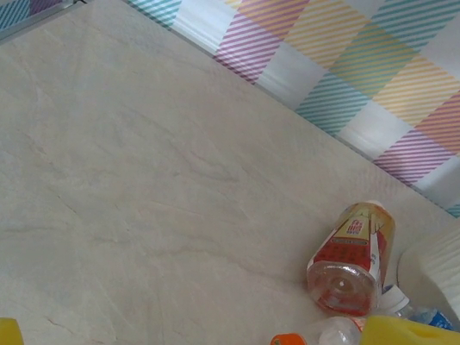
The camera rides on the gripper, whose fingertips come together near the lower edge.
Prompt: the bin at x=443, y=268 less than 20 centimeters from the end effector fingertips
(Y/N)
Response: N

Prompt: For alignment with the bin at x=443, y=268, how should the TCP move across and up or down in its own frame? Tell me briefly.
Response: The gripper should go 29.7 centimeters right and 16.2 centimeters down.

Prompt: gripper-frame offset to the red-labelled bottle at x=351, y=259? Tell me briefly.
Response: You'd move 15.9 centimeters right, 11.7 centimeters down and 20.6 centimeters forward.

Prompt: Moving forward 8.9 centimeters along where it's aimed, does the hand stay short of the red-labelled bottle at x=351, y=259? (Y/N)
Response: Y

